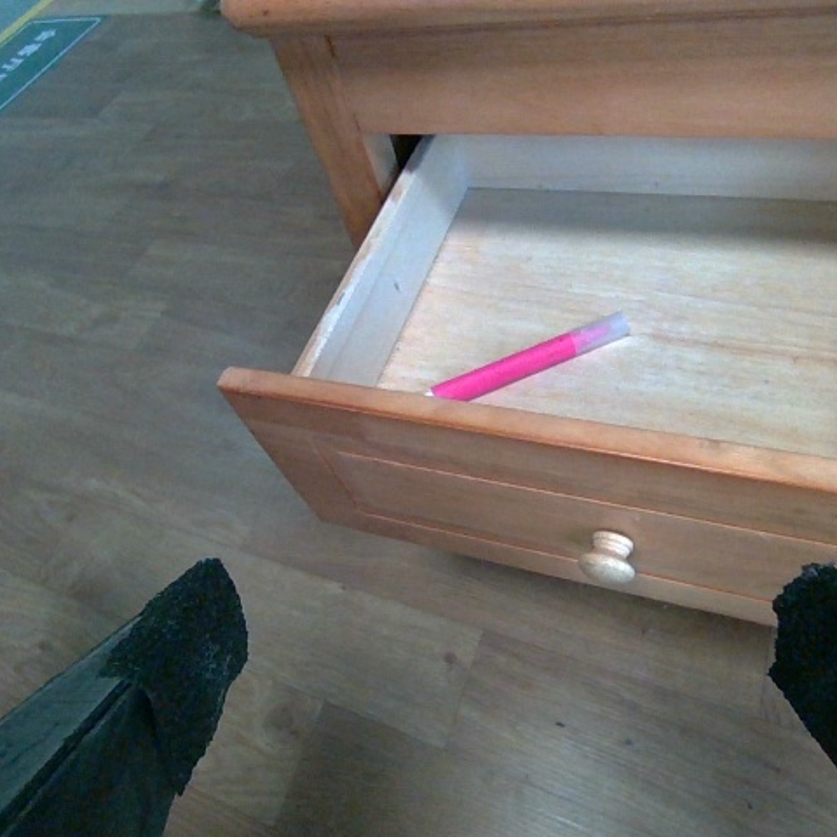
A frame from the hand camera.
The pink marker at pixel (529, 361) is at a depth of 16.7 inches.
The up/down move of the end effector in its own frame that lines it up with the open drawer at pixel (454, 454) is 3.7 inches down.
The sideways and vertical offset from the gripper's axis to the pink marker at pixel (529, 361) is 1.8 inches right and 4.2 inches down.
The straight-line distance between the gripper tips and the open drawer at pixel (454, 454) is 8.0 inches.
